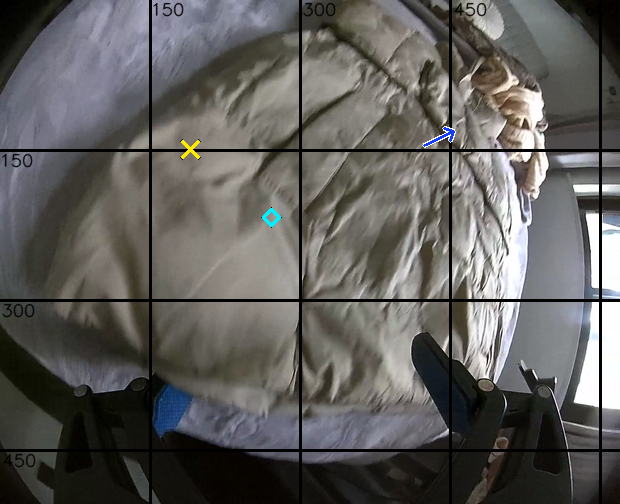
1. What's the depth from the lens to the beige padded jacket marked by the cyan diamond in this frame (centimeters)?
14.1
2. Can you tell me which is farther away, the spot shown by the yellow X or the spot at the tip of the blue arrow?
spot at the tip of the blue arrow
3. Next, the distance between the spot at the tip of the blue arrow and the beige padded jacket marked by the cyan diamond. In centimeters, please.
28.1
